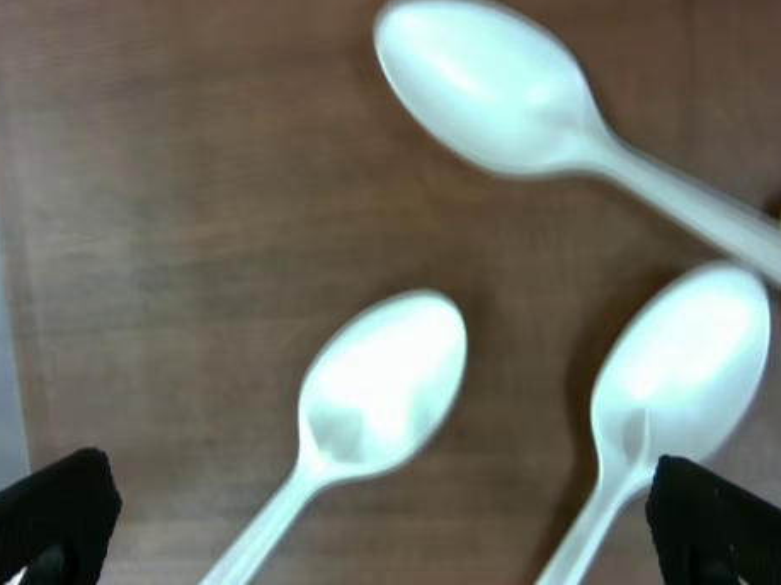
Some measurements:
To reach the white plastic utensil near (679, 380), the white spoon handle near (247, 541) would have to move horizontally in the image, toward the right.
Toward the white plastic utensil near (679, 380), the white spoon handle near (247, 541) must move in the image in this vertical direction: up.
